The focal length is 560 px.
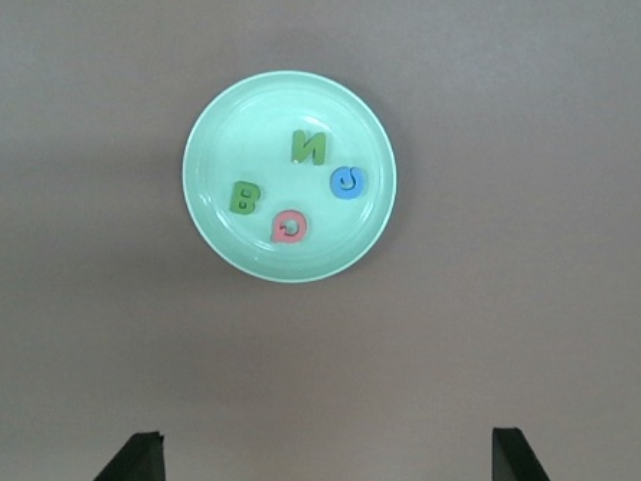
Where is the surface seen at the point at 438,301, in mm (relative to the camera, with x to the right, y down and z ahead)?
(122, 63, 568)

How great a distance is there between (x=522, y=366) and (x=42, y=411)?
1.715 ft

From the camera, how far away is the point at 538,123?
20.30 inches

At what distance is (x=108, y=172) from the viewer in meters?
0.557

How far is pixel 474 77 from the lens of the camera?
51.0 cm

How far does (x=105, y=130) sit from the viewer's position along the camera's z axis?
547 mm

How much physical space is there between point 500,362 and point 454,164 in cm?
21.7

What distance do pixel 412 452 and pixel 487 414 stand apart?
0.309 feet

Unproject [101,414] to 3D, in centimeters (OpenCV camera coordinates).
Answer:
(-23.8, 19.0, 62.7)

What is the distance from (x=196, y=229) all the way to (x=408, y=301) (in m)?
0.225

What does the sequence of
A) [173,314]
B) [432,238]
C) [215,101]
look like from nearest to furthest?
1. [215,101]
2. [432,238]
3. [173,314]

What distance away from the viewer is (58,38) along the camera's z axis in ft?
1.734

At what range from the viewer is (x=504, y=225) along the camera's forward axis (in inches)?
21.38

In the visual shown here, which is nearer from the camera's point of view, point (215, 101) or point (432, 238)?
point (215, 101)

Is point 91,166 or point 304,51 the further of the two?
point 91,166

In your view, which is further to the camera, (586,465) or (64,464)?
(64,464)

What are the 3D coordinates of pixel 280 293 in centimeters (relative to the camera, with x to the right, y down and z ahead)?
(-4.0, 5.4, 57.7)

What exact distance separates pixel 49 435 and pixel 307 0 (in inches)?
21.12

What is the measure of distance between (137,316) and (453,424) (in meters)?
0.356

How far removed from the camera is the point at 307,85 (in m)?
0.511

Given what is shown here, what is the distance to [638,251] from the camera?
539 millimetres

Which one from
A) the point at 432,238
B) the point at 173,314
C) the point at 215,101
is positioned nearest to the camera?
the point at 215,101

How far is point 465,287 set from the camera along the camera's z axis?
561 mm
